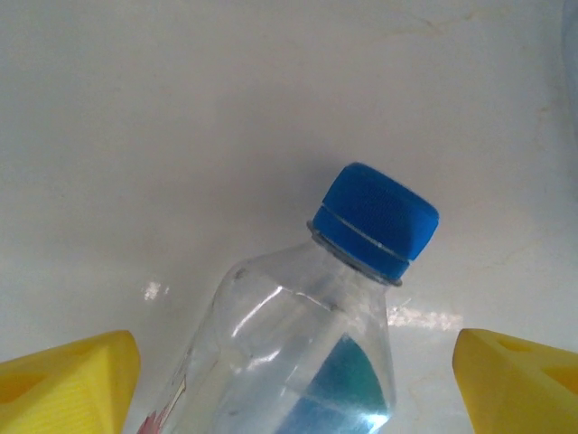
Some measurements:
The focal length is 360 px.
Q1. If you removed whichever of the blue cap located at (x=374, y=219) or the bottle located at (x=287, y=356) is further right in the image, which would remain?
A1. the bottle

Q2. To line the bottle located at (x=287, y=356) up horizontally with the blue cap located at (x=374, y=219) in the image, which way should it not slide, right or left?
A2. left

